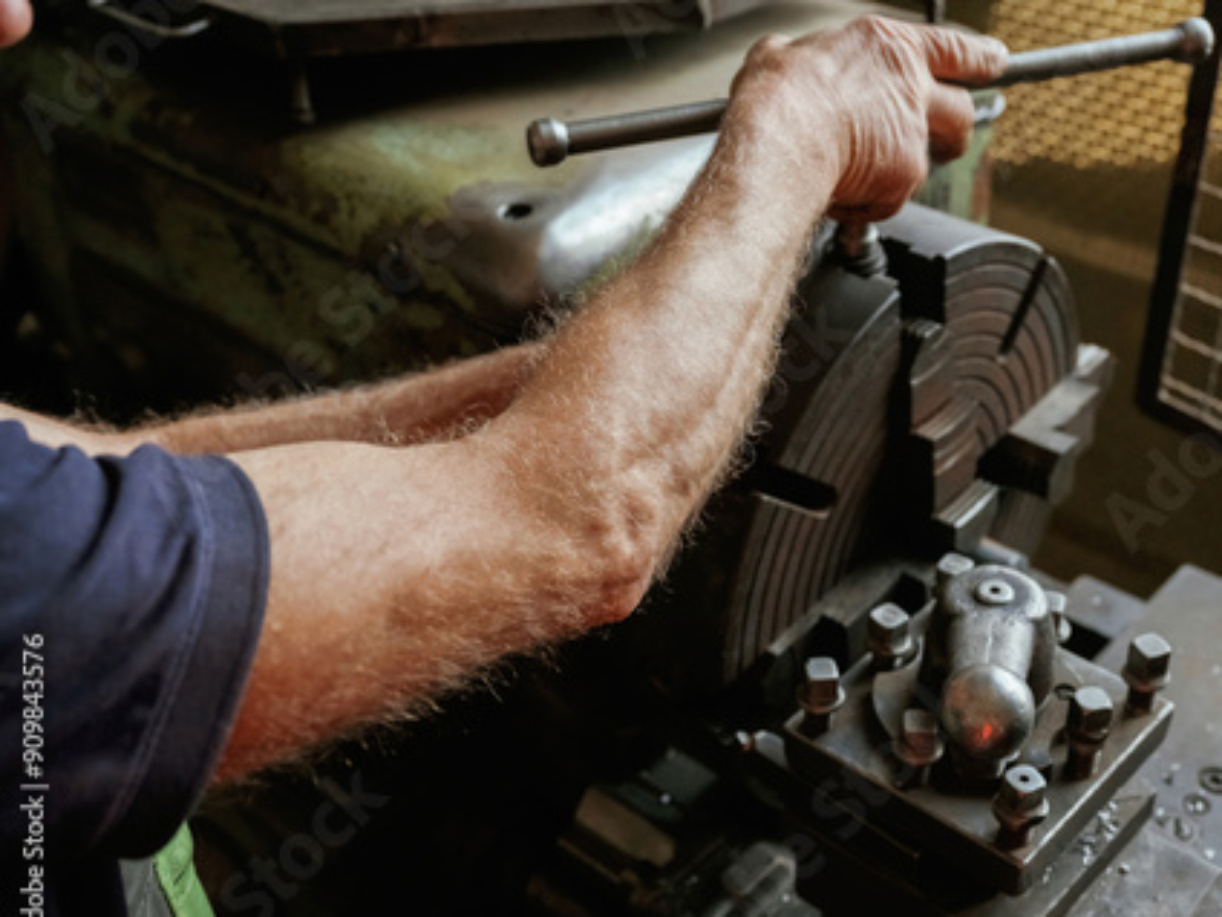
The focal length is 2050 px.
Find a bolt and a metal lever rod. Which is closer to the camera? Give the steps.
Bolt: at (1087, 731), depth ≈ 104.2 cm
Metal lever rod: at (1015, 70), depth ≈ 121.2 cm
Compare the depths: 104.2 < 121.2
Closer to the camera: bolt
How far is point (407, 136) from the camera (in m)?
1.403
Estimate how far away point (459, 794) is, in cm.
148.2
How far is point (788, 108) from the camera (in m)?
1.139
